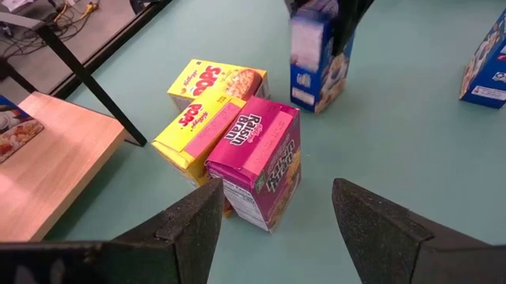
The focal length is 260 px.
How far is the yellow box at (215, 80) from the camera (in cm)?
35.8
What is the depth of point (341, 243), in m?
0.251
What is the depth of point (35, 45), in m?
2.456
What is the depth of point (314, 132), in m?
0.326
